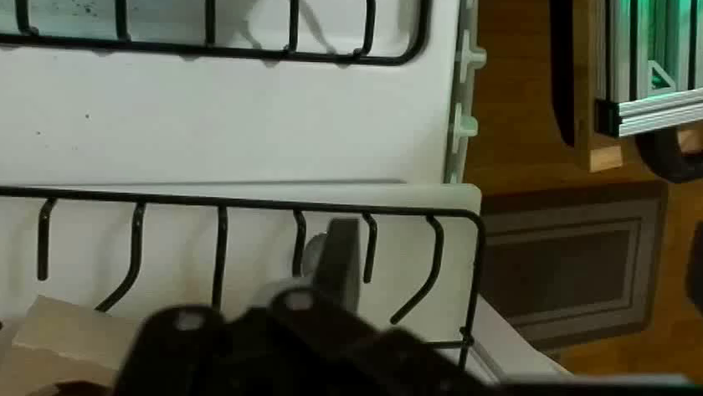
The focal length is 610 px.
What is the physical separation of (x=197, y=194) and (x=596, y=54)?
0.423m

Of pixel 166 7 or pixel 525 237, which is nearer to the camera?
pixel 166 7

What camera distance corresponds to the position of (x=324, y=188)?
1.706ft

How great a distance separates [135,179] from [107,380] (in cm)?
15.5

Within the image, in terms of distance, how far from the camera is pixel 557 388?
0.094 meters

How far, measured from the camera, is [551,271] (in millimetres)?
1667

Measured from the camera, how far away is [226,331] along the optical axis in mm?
114

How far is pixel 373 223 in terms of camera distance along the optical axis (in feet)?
1.704

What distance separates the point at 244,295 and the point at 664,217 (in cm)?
156.8

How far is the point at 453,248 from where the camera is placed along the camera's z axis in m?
0.547

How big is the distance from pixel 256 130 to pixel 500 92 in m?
1.106

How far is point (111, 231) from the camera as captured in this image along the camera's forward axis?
0.466 meters

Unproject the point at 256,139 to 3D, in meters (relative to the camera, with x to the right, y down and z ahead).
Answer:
(-0.075, -0.047, 0.496)

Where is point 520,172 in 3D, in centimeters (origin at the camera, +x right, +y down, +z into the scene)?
(43.9, -6.5, 155.7)

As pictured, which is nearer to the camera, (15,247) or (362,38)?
(15,247)

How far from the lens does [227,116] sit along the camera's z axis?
1.591 ft

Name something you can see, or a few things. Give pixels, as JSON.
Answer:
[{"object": "spoon", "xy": [313, 254]}]
